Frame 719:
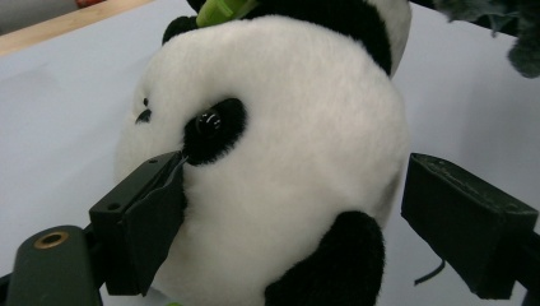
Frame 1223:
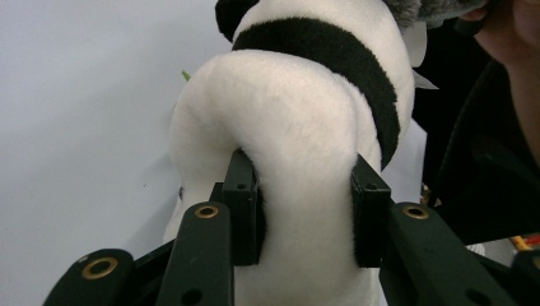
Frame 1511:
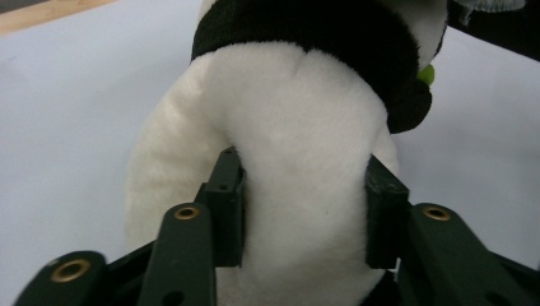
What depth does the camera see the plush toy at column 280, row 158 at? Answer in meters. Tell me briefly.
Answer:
Depth: 0.088 m.
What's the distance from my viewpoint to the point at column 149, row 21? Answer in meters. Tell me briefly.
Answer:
Somewhere near 0.300 m.
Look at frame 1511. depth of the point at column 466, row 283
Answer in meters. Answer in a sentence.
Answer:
The camera is 0.047 m from the point at column 466, row 283.
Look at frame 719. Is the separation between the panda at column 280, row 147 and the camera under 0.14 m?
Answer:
yes
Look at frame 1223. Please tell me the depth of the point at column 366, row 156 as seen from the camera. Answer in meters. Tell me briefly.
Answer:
Roughly 0.112 m.
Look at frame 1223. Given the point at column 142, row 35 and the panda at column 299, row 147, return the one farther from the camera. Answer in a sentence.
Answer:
The point at column 142, row 35 is the more distant one.
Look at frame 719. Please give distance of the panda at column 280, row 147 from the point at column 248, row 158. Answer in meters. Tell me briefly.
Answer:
Somewhere around 0.014 m.
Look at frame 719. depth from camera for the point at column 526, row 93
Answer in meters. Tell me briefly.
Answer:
0.322 m from the camera.
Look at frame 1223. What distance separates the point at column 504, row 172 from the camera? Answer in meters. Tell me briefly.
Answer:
Depth: 0.425 m.
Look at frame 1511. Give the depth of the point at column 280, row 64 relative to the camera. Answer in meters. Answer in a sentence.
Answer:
Its depth is about 0.108 m.
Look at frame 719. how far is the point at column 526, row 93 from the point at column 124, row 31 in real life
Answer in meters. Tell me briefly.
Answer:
0.465 m
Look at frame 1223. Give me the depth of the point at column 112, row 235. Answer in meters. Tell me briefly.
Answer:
Estimated at 0.169 m.
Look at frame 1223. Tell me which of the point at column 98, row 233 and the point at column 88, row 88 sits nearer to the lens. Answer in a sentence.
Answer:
Pretty sure it's the point at column 98, row 233.
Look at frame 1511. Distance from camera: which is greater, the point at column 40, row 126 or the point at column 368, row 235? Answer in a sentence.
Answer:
The point at column 40, row 126 is the more distant one.
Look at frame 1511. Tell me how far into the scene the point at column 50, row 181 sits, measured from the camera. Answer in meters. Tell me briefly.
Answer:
Looks like 0.172 m.
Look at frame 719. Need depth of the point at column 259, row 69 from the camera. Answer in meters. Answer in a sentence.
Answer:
Its depth is about 0.110 m.
